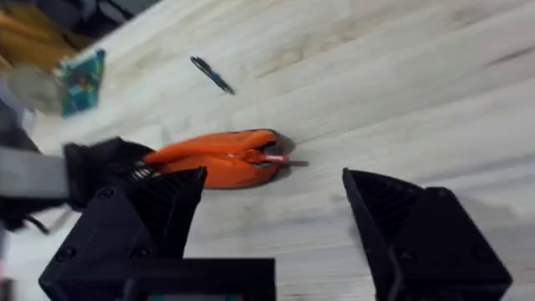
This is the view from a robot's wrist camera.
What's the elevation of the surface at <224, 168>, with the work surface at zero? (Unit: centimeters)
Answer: 7.0 centimetres.
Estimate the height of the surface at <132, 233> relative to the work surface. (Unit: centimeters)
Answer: 33.7 centimetres.
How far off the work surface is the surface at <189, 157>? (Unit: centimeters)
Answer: 7.7 centimetres.
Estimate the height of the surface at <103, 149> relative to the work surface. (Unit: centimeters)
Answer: 13.9 centimetres.
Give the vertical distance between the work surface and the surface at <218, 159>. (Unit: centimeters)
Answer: 7.3 centimetres.
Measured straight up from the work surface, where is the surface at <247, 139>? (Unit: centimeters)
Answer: 6.4 centimetres.
